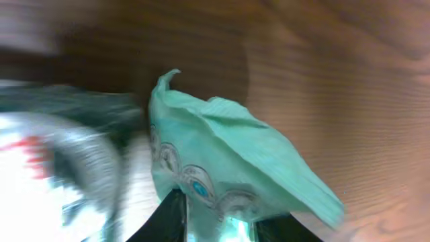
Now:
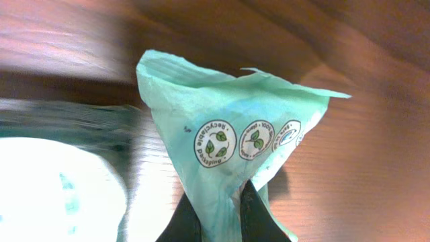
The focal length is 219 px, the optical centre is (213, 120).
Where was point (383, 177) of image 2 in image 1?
[351, 140]
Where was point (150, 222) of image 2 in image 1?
[142, 206]
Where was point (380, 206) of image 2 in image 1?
[352, 168]
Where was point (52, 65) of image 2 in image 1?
[22, 39]
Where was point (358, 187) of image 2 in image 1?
[331, 151]
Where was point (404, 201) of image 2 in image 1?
[370, 161]
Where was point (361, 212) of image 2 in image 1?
[336, 175]
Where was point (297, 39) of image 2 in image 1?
[264, 9]
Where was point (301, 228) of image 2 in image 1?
hidden
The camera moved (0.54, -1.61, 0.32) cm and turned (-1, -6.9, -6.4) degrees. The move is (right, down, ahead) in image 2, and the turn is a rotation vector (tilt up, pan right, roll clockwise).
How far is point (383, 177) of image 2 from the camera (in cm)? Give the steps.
Match in image 1: (351, 140)
Lens distortion: small
With the camera's turn undone = (351, 140) rotated by (1, 6.9, 6.4) degrees = (387, 156)
Shift in y = 156 - 177 = -21 px
Pixels from centre = 156 - 120 = 36 px
Depth = (focal length * move down - pixels from centre * move ahead) / shift = (219 * (-1.61) - 36 * 0.32) / (-21) = (-352.59 - 11.52) / (-21) = -364.11 / (-21) = 17.3 cm
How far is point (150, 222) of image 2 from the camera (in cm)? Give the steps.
Match in image 1: (142, 206)
Lens distortion: small
With the camera's turn undone = (142, 206) rotated by (1, 6.9, 6.4) degrees = (162, 192)
Shift in y = 192 - 222 = -30 px
Pixels from centre = 192 - 120 = 72 px
Depth = (focal length * move down - pixels from centre * move ahead) / shift = (219 * (-1.61) - 72 * 0.32) / (-30) = (-352.59 - 23.04) / (-30) = -375.63 / (-30) = 12.5 cm
